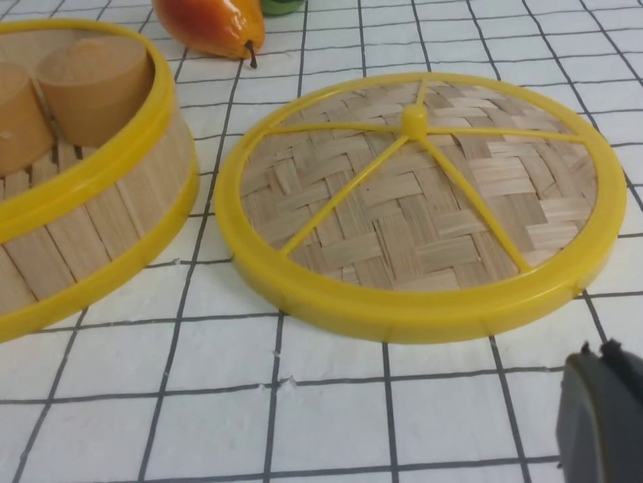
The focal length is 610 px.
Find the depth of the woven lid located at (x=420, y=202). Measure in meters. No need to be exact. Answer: 0.29 m
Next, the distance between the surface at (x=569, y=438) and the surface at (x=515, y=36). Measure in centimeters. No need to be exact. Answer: 44 cm
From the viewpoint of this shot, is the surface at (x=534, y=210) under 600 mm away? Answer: Yep
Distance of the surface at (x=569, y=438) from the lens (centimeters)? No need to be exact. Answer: 9 cm
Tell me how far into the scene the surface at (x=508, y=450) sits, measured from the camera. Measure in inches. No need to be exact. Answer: 9 in
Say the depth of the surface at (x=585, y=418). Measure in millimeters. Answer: 87 mm
